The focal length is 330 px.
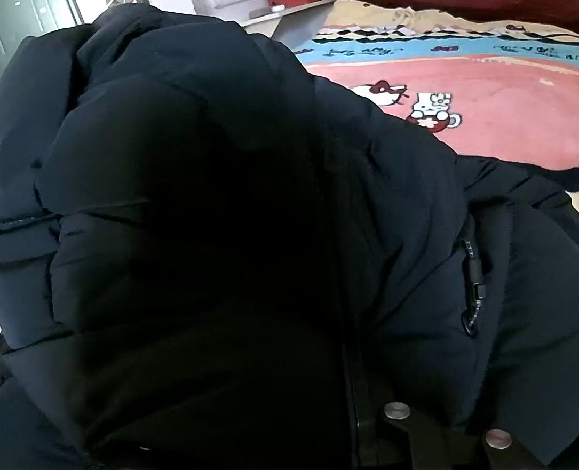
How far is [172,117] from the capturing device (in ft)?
0.334

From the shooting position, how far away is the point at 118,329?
0.255 feet

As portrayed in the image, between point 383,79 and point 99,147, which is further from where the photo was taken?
point 383,79

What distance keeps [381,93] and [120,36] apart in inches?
20.81

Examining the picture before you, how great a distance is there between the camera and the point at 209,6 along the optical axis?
1084mm

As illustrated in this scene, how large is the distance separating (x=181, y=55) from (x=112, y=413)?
123 millimetres

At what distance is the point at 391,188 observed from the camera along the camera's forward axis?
132 mm

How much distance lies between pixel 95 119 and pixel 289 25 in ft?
4.862

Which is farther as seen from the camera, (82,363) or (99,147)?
(99,147)

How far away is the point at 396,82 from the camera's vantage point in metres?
0.585

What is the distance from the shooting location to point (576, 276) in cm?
10.2

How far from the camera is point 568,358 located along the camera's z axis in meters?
0.085

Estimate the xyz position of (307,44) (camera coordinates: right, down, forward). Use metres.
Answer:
(0.051, -0.738, 1.119)

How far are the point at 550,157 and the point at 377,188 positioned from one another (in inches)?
13.32

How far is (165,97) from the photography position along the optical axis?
0.336ft

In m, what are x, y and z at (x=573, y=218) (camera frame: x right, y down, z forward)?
(0.179, -0.015, 0.152)

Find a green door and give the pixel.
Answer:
(1, 2)

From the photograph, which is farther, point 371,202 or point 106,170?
point 371,202
